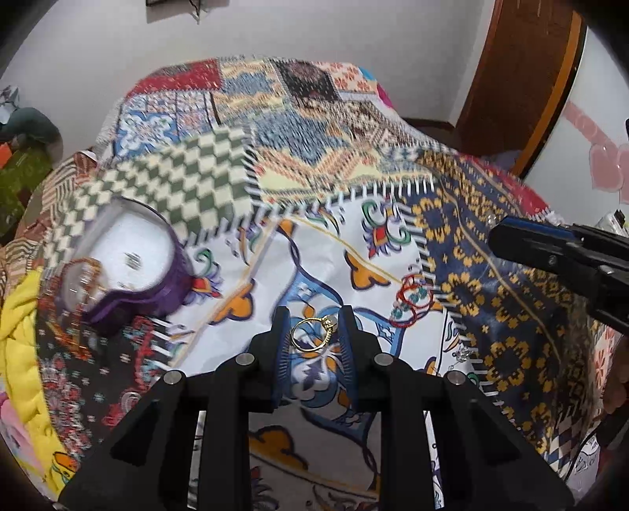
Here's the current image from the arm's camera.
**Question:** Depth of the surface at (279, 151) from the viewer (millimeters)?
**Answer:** The range from the camera to the surface at (279, 151) is 204 mm.

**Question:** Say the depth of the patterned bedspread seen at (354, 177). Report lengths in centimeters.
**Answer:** The z-distance from the camera to the patterned bedspread seen at (354, 177) is 19.5 cm.

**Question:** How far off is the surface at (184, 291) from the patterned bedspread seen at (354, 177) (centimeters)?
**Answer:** A straight line from the patterned bedspread seen at (354, 177) to the surface at (184, 291) would be 15.8 cm long.

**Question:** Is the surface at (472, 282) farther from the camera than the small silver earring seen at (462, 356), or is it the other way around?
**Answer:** Of the surface at (472, 282) and the small silver earring seen at (462, 356), the camera is farther from the surface at (472, 282).

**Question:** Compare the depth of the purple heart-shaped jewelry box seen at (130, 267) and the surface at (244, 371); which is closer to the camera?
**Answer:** Out of the purple heart-shaped jewelry box seen at (130, 267) and the surface at (244, 371), closest to the camera is the surface at (244, 371).

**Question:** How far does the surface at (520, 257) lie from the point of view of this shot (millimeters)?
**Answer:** The distance between the lens and the surface at (520, 257) is 88 mm.

